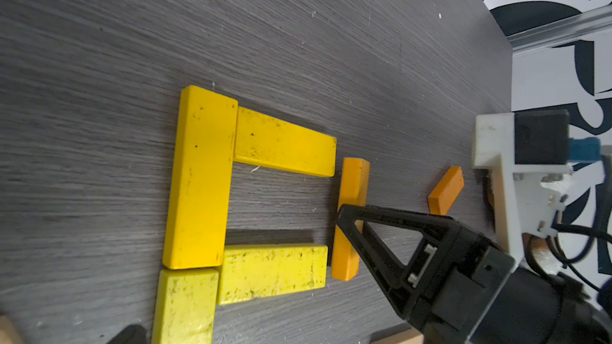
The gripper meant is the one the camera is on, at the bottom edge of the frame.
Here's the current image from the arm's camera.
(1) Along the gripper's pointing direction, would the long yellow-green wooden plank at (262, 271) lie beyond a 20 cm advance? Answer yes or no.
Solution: no
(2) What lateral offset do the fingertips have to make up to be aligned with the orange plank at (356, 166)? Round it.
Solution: right: 6 cm
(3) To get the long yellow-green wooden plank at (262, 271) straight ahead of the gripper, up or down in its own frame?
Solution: down
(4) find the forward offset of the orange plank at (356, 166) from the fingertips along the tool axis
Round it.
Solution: approximately 14 cm
